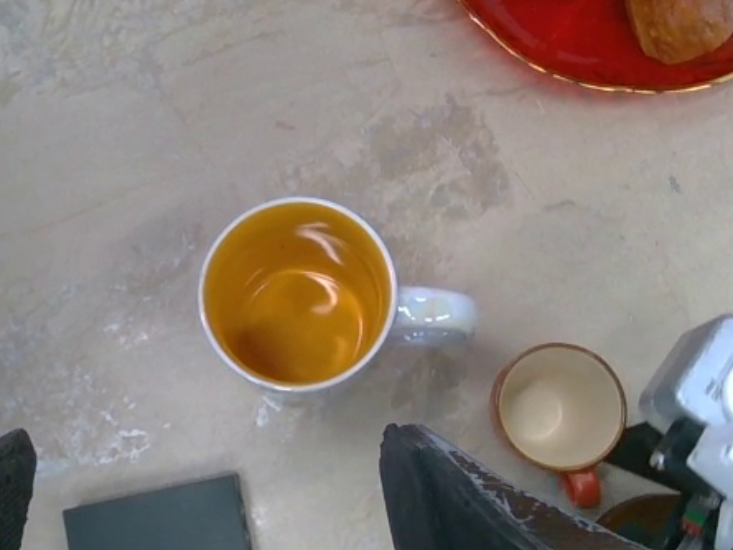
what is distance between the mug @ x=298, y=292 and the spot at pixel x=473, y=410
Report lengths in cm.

12.3

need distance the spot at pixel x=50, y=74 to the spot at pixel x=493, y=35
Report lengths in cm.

28.2

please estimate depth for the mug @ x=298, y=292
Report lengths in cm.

42.3

